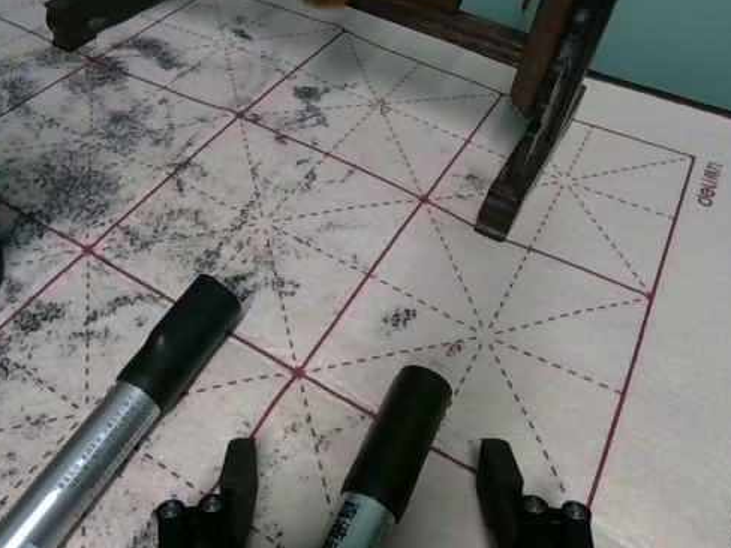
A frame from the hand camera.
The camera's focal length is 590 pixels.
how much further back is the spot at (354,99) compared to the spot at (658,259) ~5.5 centimetres.
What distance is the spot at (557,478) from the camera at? ~18.4 centimetres.
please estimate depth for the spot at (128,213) ~24.3 centimetres.
